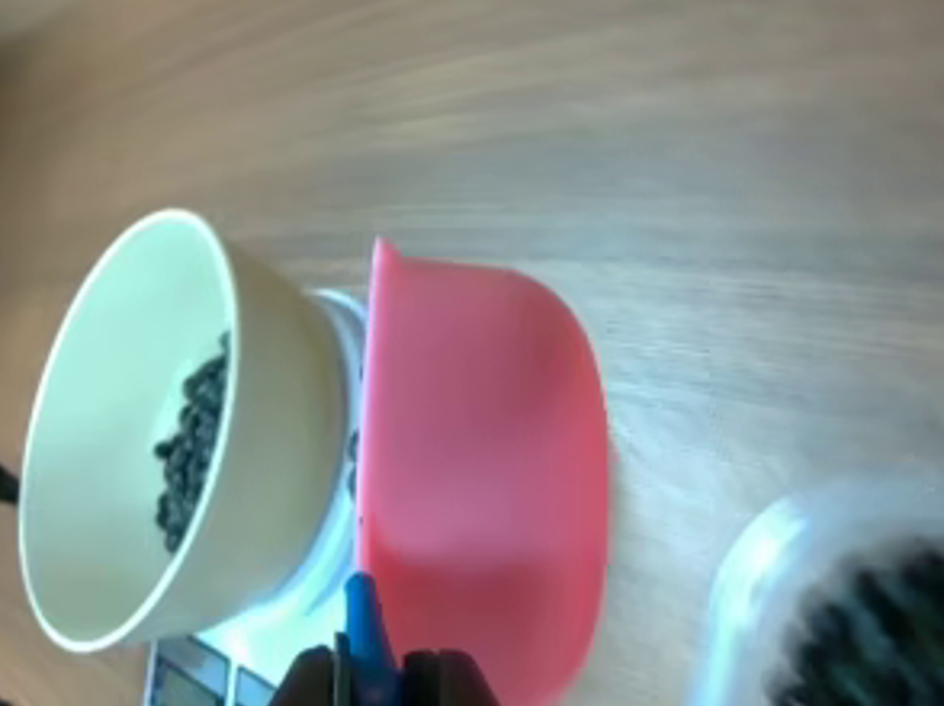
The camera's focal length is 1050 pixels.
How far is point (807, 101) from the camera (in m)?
0.314
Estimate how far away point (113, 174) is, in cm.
74.2
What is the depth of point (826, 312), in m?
0.292
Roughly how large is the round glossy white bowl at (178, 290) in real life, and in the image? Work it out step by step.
Real span ~ 13.6 cm
Edge pixels: (135, 639), (234, 244)
Span in the image = sqrt((234 - 135)**2 + (639 - 244)**2) = 407 px
